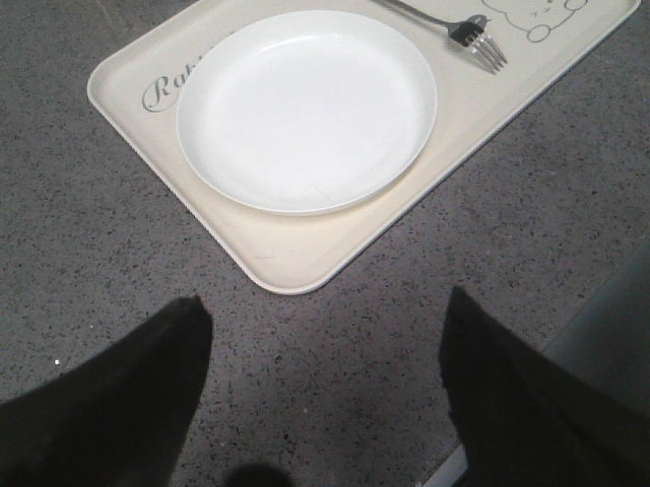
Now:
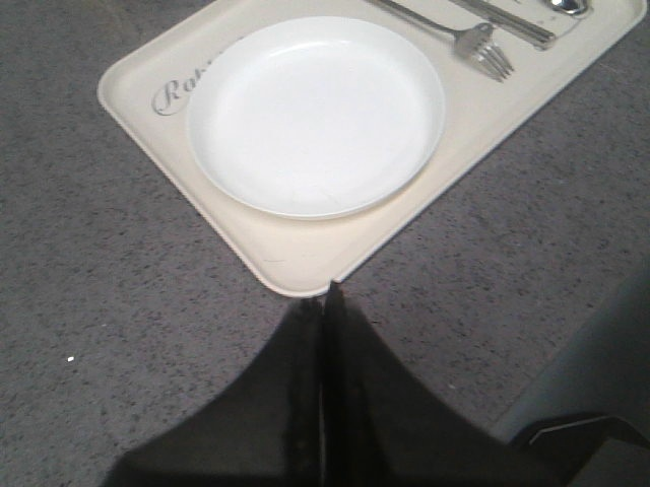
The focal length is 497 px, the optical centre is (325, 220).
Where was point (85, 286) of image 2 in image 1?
[74, 285]
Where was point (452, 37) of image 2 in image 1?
[445, 29]
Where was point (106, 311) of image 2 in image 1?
[94, 311]
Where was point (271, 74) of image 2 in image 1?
[261, 69]
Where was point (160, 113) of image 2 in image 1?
[150, 109]
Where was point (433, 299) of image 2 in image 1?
[424, 294]
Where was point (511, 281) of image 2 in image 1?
[503, 275]
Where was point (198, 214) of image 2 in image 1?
[187, 211]
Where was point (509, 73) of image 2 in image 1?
[502, 65]
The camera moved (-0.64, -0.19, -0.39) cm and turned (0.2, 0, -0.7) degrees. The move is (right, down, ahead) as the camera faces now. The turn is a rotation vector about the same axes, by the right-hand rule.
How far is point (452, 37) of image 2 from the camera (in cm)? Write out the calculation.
Match in image 1: (445, 29)
Lens distortion: small
Corrected for the turn = (445, 29) rotated by (-0.2, 0, 0.7) degrees = (447, 32)
Shift in x = 447 - 452 = -5 px, too small to triangulate
Depth by eye ~ 40.2 cm
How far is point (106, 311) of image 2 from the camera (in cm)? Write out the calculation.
Match in image 1: (94, 311)
Lens distortion: small
Corrected for the turn = (94, 311) rotated by (-0.2, 0, 0.7) degrees = (93, 310)
Shift in x = 93 - 106 = -13 px
Pixels from centre = 93 - 325 = -232 px
Depth = (focal length * move right - pixels from centre * move ahead) / shift = (497 * (-0.64) - (-232) * (-0.39)) / (-13) = (-318.08 - 90.48) / (-13) = -408.56 / (-13) = 31.4 cm
